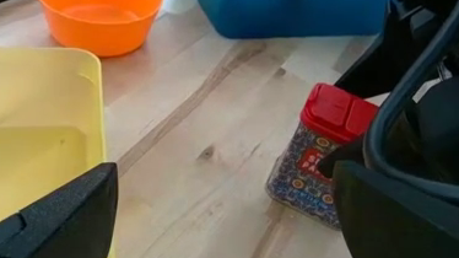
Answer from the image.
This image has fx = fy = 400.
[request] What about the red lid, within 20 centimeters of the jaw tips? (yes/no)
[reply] yes
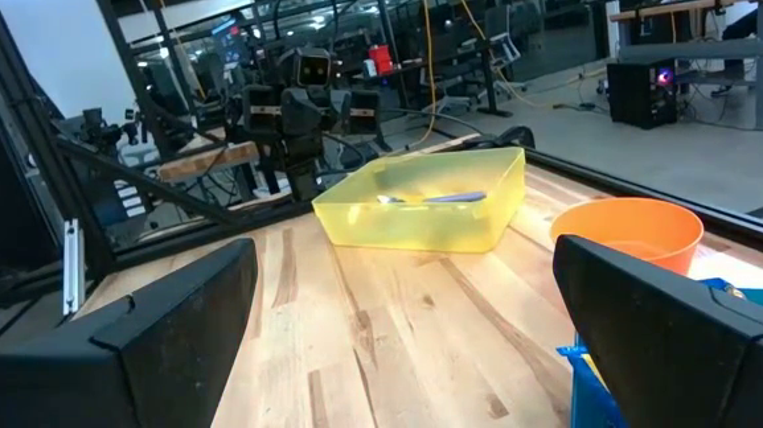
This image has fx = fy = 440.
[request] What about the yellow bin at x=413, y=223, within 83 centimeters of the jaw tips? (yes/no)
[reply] yes
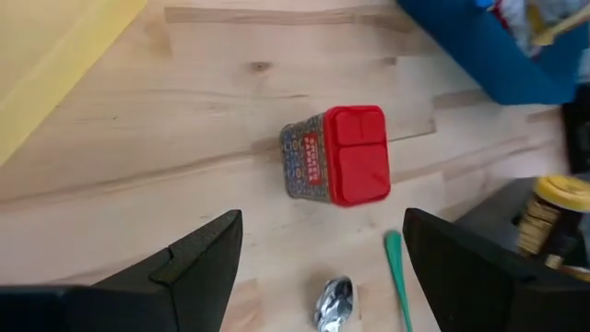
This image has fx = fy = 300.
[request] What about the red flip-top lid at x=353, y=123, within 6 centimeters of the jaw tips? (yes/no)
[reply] no
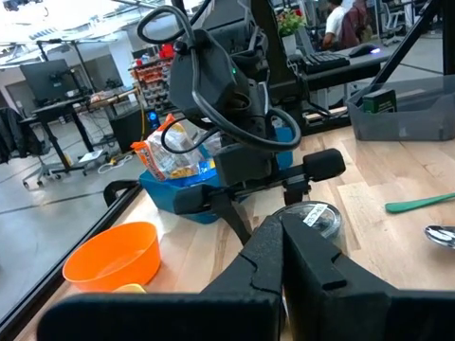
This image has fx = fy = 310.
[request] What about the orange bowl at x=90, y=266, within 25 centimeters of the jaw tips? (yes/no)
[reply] no
